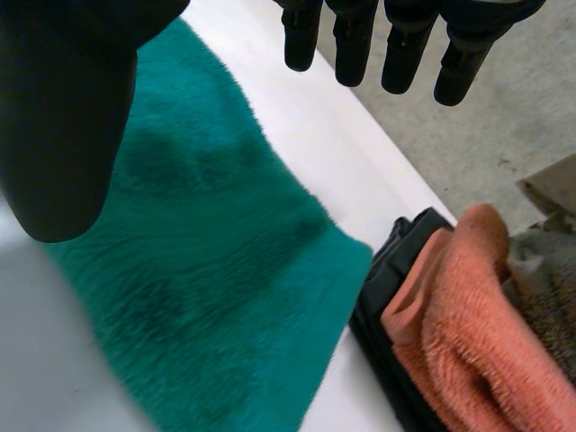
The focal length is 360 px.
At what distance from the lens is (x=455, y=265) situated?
195 mm

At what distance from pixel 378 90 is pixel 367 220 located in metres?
0.332

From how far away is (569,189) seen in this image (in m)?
0.198

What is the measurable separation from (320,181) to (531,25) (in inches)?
15.68

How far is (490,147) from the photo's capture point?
53.0 centimetres

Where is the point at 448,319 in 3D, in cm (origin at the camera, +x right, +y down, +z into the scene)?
(7.1, 4.6, 15.2)

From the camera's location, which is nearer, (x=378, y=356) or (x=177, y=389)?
(x=177, y=389)

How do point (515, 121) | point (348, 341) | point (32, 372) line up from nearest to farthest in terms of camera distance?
1. point (32, 372)
2. point (348, 341)
3. point (515, 121)

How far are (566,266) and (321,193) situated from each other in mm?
174

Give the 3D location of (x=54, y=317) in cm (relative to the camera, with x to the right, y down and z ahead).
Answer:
(-8.3, 3.7, 12.6)

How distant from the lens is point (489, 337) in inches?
5.75

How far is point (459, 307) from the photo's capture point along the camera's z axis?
158mm

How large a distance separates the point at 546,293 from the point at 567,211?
0.055 metres

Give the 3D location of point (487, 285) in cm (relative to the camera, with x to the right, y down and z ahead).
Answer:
(10.5, 3.8, 18.3)

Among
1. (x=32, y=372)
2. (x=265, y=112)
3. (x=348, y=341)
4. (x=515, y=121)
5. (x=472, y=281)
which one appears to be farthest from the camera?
(x=515, y=121)

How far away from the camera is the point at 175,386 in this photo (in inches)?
5.35

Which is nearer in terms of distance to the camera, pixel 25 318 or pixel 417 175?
pixel 25 318

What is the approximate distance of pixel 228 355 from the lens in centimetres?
15.4

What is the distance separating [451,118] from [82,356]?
569mm

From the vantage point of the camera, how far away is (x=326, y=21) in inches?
23.27

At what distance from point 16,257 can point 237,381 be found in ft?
0.321

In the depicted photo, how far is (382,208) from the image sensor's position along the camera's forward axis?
37.9 cm

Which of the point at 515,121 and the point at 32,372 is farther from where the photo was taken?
the point at 515,121
